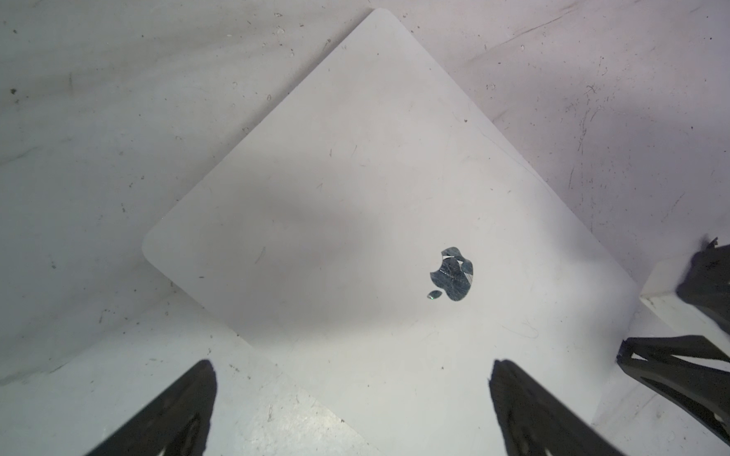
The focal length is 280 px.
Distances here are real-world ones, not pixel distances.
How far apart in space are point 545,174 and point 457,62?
11.5 centimetres

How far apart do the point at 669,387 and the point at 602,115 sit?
218 mm

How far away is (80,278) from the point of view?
0.14m

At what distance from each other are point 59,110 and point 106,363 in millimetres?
125

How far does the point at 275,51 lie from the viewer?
0.18m

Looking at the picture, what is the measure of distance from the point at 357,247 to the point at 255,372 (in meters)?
0.09

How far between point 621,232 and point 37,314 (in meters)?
0.42

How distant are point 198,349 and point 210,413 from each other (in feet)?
0.23

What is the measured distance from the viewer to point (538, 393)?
3.14 inches

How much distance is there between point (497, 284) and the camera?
197 mm

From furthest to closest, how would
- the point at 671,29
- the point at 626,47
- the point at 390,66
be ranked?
the point at 671,29, the point at 626,47, the point at 390,66

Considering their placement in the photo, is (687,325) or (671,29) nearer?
(687,325)

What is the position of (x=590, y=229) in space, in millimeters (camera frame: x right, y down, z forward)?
(198, 1, 249)

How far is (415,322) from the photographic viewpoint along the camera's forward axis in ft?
0.58

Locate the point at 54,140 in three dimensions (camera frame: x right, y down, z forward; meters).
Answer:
(-0.161, -0.043, 0.139)

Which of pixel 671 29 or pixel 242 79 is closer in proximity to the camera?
pixel 242 79

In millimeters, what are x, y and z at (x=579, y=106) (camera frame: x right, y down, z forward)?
(201, -107, 262)

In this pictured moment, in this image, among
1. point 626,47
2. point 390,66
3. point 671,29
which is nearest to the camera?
point 390,66

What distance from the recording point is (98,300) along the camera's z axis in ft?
0.46

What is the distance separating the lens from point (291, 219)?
0.527 feet

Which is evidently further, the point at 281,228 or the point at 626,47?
the point at 626,47

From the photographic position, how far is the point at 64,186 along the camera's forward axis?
0.455 feet

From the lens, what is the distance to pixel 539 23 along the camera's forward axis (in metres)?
0.26
